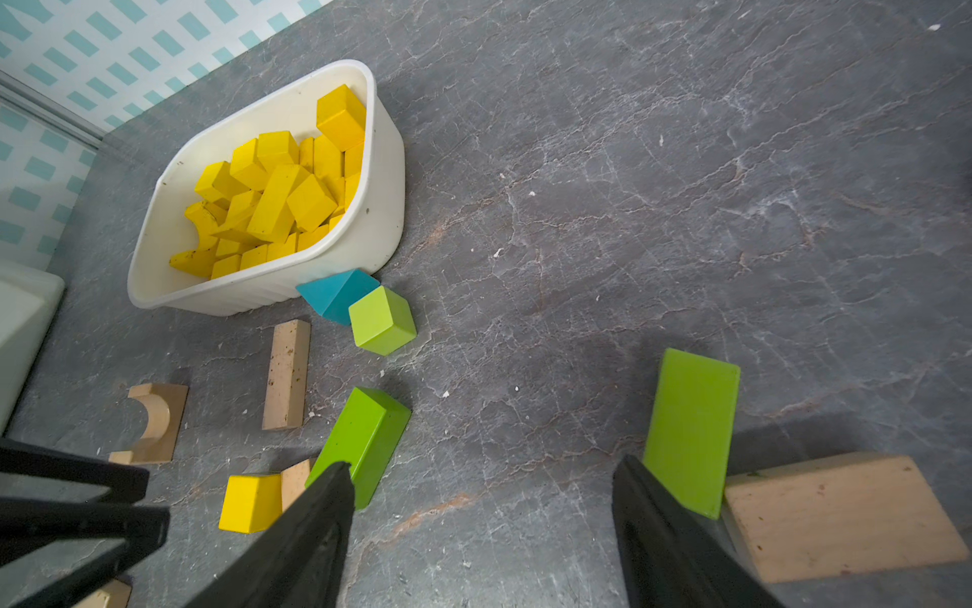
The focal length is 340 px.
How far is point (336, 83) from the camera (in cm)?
28.2
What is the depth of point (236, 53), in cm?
55.6
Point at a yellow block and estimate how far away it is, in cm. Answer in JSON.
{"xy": [251, 503], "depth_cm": 21.3}
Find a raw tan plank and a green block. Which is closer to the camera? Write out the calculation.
Raw tan plank: pixel (291, 334), depth: about 26.7 cm
Green block: pixel (693, 414), depth: about 14.6 cm
Compare the depths: 14.6 < 26.7
Answer: green block
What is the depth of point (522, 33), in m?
0.302
